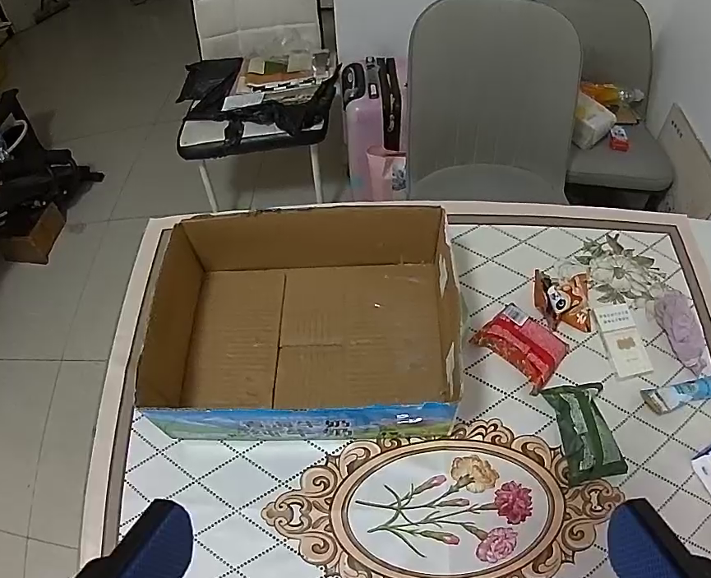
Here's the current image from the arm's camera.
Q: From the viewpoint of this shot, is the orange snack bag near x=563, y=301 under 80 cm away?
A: Yep
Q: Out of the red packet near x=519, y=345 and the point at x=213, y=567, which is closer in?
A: The point at x=213, y=567
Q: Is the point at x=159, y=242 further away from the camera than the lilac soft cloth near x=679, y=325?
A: Yep
